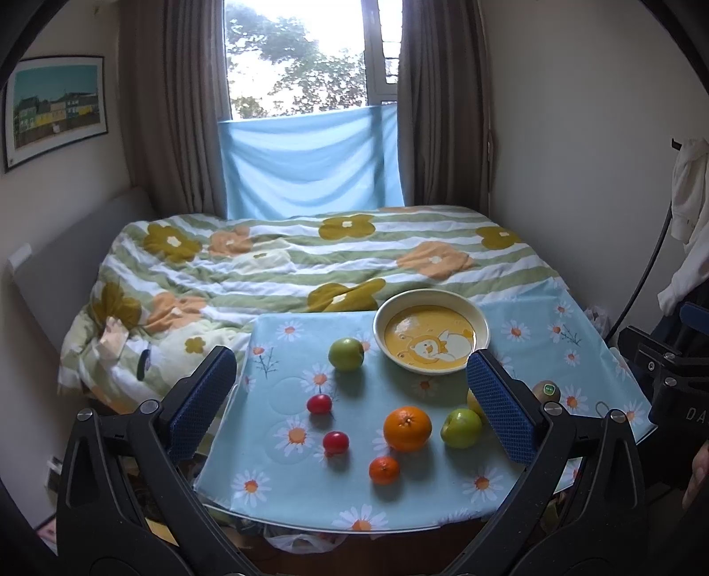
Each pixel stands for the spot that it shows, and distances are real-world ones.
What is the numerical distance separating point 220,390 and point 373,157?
1.691 m

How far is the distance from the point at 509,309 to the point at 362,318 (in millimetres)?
305

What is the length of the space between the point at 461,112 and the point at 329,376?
1557 millimetres

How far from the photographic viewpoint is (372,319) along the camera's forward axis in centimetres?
51.4

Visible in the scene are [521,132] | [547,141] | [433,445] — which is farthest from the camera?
[521,132]

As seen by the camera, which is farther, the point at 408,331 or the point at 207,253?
the point at 207,253

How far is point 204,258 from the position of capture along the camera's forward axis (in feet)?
3.690

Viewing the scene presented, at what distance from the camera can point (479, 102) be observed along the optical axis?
1.242m

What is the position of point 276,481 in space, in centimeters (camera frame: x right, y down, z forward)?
(-9.6, 26.5, 25.7)

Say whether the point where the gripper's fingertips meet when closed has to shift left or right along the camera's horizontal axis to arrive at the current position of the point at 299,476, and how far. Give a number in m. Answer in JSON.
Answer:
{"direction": "left", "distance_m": 0.066}

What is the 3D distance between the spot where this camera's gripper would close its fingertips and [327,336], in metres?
0.364

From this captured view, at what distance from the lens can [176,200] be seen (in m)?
1.371

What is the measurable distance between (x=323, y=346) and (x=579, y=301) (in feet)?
3.518

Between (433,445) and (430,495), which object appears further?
(433,445)

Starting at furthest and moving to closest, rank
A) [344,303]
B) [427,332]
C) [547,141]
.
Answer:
[547,141], [344,303], [427,332]

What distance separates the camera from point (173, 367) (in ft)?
2.011

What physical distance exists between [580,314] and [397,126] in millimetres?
1336

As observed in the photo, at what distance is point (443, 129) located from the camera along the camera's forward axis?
4.513 ft

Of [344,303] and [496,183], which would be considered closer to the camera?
[344,303]

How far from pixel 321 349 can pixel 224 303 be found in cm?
59.9

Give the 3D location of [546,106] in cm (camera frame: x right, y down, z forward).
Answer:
(86.3, -73.4, 81.8)

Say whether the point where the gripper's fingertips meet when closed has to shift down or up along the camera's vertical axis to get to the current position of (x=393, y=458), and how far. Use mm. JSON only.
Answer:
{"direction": "down", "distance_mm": 202}

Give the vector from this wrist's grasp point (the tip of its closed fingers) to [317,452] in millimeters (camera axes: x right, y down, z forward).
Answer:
(-47, 203, 167)

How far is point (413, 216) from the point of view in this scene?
1.330 meters

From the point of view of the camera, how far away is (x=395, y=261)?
1034 mm

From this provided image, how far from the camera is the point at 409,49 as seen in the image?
3.631 feet

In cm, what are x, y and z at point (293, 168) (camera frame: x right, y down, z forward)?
(-36.4, -62.9, 156.8)
